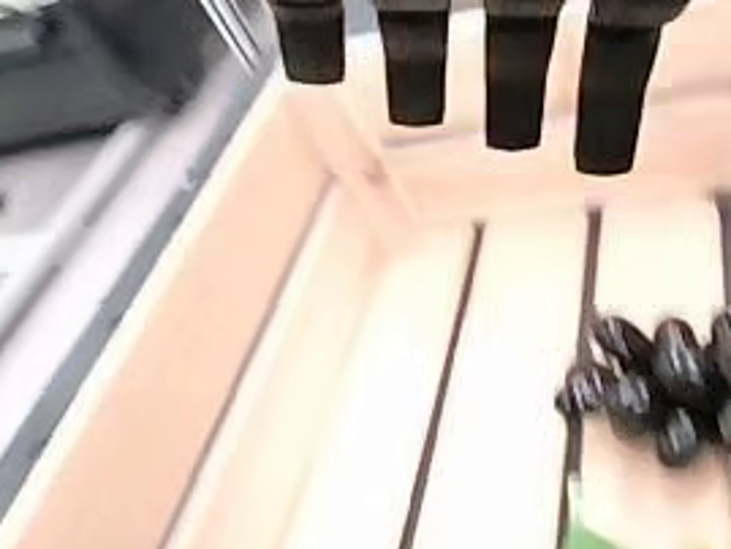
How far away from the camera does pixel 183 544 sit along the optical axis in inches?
12.11

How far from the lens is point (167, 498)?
30.6 centimetres

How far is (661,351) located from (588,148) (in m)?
0.174

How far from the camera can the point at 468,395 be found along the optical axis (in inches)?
13.62

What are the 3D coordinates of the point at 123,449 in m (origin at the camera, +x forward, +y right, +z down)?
(0.295, -0.081, 0.058)

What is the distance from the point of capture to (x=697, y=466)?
11.08 inches

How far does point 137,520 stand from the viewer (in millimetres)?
295

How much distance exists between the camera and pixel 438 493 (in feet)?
1.061

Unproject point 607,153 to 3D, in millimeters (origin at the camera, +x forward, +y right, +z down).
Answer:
(141, 43, -22)

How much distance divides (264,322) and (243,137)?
0.083 meters

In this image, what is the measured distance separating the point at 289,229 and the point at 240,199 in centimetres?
3.1

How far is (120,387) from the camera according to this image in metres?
0.297

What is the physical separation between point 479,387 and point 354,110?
143 mm

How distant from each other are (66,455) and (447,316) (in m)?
0.171

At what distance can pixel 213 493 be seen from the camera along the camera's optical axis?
1.052ft

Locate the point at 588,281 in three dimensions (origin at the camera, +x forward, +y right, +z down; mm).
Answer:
(355, 98, 3)

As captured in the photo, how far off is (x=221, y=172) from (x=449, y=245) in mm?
121

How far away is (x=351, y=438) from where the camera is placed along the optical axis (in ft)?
1.181
